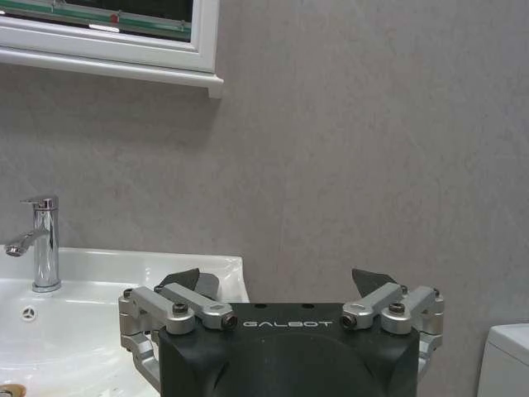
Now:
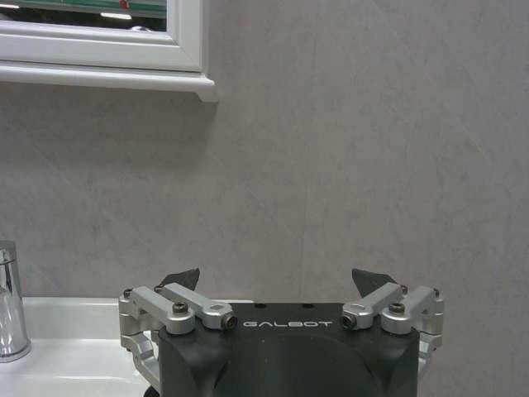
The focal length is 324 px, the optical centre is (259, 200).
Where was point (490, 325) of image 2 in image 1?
[427, 285]
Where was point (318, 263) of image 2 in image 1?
[294, 229]
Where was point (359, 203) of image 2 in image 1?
[326, 183]
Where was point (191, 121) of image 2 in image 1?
[199, 112]
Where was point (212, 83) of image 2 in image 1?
[222, 82]
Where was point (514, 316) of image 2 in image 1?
[445, 278]
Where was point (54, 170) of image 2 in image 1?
[88, 144]
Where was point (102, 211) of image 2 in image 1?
[124, 178]
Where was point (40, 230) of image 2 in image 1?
[72, 191]
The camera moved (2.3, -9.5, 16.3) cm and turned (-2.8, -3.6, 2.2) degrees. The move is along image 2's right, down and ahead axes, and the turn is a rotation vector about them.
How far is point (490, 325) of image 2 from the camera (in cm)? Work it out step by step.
Match in image 1: (427, 285)
Lens distortion: small
Without the rotation = (427, 285) rotated by (2.8, 3.6, -2.2) degrees = (455, 264)
Parallax in y = 264 − 325 = -61 px
Pixels from centre = 264 − 200 = 64 px
Depth = (focal length × move down − pixels from centre × move ahead) ÷ parallax = (324 × (-9.5) − 64 × 16.3) ÷ (-61) = (-3078 − 1043.2) ÷ (-61) = -4121.2 ÷ (-61) = 67.6 cm
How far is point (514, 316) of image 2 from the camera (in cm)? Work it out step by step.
Match in image 1: (445, 278)
Lens distortion: small
Without the rotation = (445, 278) rotated by (2.8, 3.6, -2.2) degrees = (474, 256)
Parallax in y = 256 − 316 = -60 px
Pixels from centre = 256 − 200 = 56 px
Depth = (focal length × move down − pixels from centre × move ahead) ÷ parallax = (324 × (-9.5) − 56 × 16.3) ÷ (-60) = (-3078 − 912.8) ÷ (-60) = -3990.8 ÷ (-60) = 66.5 cm
